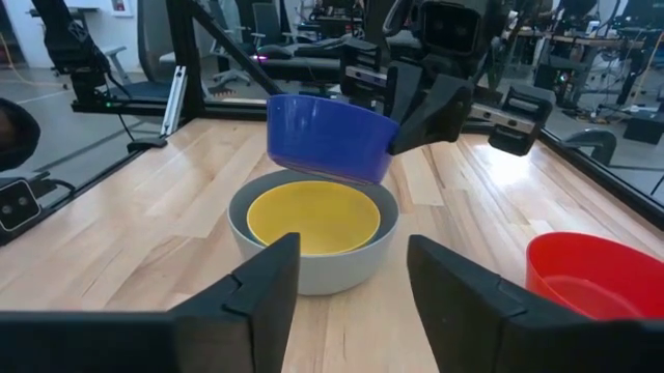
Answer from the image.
the blue bowl at (330, 138) aperture needed: 5.5cm
the grey bowl at (330, 273) z distance from camera: 27.5cm
the blue bowl at (330, 138) depth estimate: 24.0cm
length (the blue bowl at (330, 138)): 9.3cm
